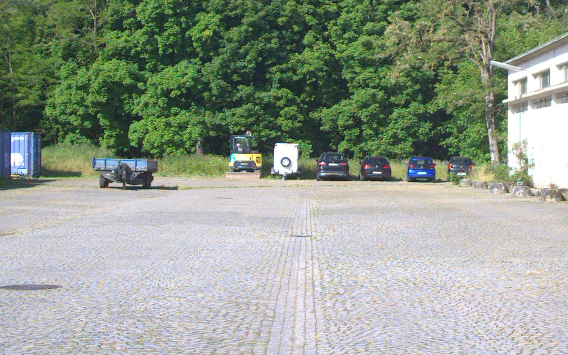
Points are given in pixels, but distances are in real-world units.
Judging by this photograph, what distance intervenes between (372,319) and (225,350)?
2.60 metres

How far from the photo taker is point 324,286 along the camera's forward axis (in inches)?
685

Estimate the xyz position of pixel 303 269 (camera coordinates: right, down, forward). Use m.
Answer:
(0.26, 1.23, 19.94)

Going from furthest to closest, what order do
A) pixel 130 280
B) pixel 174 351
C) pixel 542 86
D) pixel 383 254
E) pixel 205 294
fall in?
pixel 542 86 > pixel 383 254 > pixel 130 280 > pixel 205 294 > pixel 174 351

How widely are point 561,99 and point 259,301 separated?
44810mm

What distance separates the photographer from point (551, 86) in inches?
2415

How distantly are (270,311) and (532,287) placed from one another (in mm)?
3366

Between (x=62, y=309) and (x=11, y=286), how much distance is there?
2.82m

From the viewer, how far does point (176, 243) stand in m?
25.1

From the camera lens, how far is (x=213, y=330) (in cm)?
1265

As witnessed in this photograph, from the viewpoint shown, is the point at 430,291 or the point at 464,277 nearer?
the point at 430,291

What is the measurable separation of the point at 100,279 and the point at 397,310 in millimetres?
4575

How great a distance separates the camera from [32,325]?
42.6 feet

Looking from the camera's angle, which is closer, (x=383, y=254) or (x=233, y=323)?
(x=233, y=323)

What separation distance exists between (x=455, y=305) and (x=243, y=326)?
2588mm

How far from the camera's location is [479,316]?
13.7 metres

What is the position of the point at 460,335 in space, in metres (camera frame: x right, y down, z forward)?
(1.48, 1.32, 12.39)

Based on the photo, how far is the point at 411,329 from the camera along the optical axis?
1278cm

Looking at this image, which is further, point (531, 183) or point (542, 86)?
point (542, 86)

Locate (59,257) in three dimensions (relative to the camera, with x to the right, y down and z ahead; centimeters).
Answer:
(-326, 116, 2144)

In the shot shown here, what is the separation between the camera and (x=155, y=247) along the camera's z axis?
77.9ft

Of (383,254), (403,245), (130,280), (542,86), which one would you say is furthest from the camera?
(542,86)

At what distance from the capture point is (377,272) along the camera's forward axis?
18995mm
